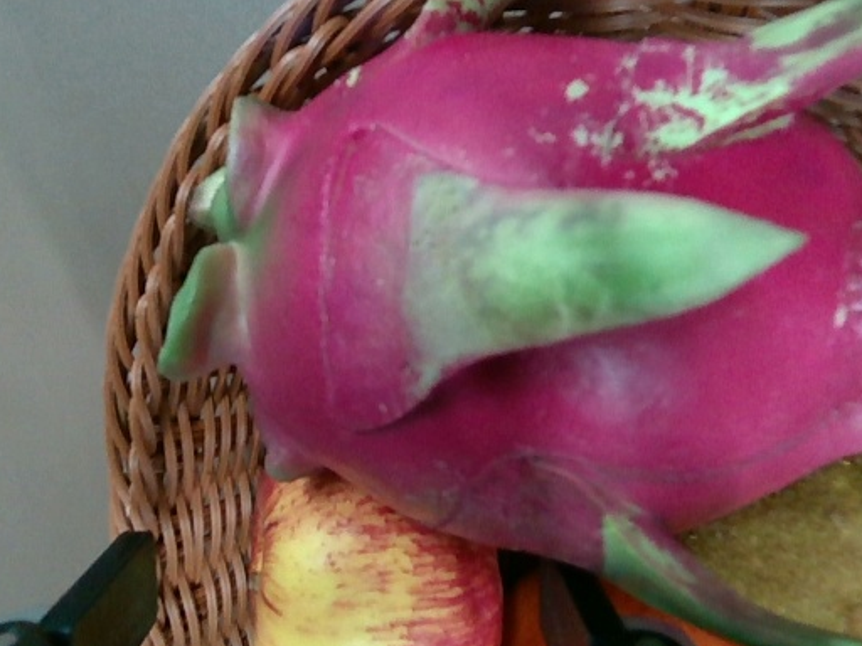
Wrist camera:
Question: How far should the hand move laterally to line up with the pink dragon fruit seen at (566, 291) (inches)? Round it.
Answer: 1 inch to the right

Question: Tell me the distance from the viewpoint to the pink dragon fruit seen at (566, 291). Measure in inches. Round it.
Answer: 3 inches

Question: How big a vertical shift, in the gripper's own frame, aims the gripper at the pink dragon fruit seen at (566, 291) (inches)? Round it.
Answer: 3 inches up

